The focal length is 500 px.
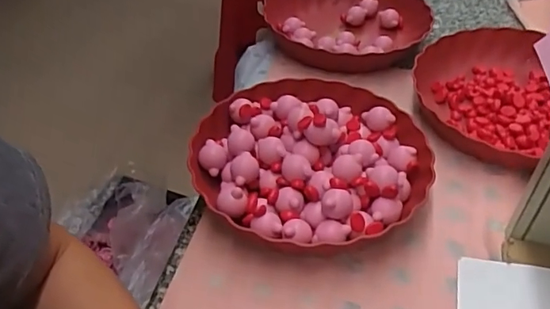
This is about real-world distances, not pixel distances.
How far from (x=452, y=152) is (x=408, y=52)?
0.568 feet

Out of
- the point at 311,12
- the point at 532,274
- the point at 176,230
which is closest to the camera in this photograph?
the point at 532,274

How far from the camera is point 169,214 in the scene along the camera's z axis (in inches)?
46.71

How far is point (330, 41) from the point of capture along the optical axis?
71.7 cm

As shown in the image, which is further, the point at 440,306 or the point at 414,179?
the point at 414,179

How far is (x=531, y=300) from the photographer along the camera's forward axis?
41.5cm

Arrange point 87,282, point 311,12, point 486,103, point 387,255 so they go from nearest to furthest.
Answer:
1. point 87,282
2. point 387,255
3. point 486,103
4. point 311,12

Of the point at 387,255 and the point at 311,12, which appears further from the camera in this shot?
the point at 311,12

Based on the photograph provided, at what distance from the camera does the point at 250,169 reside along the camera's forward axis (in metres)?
0.512

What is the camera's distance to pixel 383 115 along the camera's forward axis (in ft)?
1.839

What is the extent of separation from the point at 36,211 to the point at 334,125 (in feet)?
0.968

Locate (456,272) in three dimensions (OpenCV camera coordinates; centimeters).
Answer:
(16.6, 10.7, 45.7)

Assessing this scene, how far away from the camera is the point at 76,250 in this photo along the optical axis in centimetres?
40.9

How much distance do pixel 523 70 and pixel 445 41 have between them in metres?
0.105

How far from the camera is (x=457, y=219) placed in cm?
50.5

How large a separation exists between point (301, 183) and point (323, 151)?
6.9 centimetres

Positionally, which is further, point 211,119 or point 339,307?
point 211,119

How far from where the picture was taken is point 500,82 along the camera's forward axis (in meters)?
0.646

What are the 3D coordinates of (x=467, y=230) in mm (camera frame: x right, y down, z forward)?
(190, 75, 493)

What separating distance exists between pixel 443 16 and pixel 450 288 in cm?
50.7

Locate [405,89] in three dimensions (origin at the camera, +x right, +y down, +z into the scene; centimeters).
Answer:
(18.4, -9.1, 70.7)

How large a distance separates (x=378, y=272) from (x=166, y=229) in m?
0.802

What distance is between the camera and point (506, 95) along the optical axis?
1.993 feet
